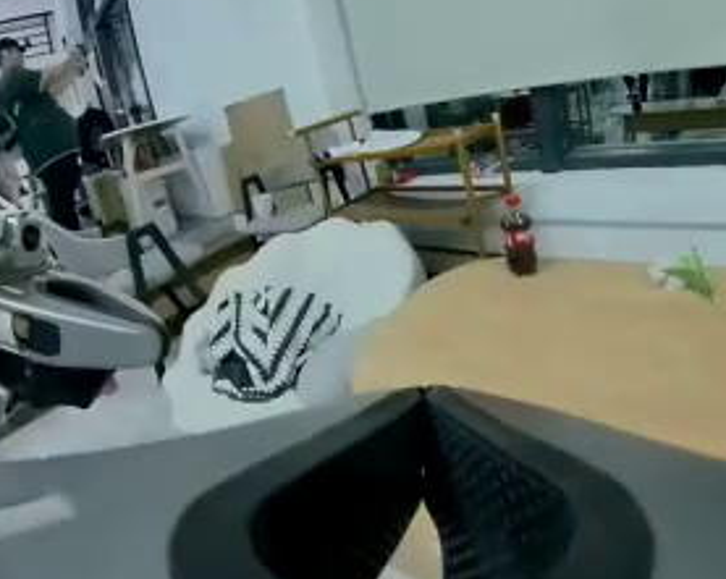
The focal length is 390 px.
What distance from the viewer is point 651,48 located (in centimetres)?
89.8

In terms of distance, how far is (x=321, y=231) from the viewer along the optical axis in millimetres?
1443

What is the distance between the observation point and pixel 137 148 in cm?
252.7

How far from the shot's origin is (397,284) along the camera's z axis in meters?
1.056

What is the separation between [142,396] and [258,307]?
848 millimetres

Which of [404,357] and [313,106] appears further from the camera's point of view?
[313,106]

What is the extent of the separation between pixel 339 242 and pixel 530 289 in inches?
30.35

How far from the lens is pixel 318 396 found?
93.6cm

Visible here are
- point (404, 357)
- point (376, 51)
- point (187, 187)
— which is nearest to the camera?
point (404, 357)

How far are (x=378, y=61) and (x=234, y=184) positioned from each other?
1437 mm

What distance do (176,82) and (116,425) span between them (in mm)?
2517

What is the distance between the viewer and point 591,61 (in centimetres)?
105.5

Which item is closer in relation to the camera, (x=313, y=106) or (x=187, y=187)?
(x=313, y=106)

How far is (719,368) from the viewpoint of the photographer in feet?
1.293

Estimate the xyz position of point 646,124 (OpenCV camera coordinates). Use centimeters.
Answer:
(165.8, -90.3, 181.1)

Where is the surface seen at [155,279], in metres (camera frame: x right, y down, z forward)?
(-0.765, -0.015, 1.436)

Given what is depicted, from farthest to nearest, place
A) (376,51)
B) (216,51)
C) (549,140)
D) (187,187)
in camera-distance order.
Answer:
1. (187,187)
2. (216,51)
3. (376,51)
4. (549,140)

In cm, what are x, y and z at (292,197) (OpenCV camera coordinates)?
(-37.1, -46.0, 200.2)

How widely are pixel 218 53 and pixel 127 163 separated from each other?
91.7cm

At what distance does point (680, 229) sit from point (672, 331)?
0.778 meters

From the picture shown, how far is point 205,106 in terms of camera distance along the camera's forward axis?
2.570 meters

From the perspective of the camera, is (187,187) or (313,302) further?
(187,187)

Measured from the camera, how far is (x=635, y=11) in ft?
2.837
